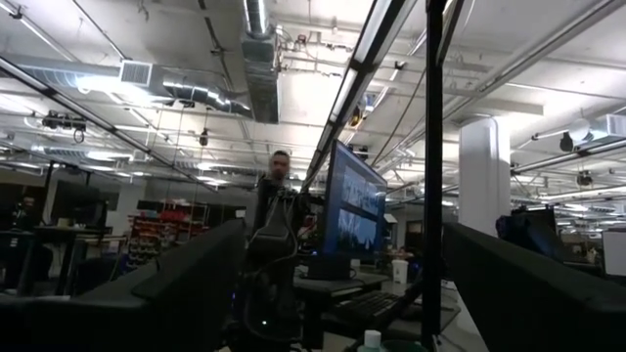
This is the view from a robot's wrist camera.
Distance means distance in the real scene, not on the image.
1. Between point column 221, row 33 and point column 73, row 14, what's the distance?
About 3.6 ft.
2. Is point column 221, row 33 farther from the camera than point column 408, row 204, or is it the other way around?
Point column 408, row 204, by depth.
3. distance from camera to point column 73, row 14?
About 7.9 ft.
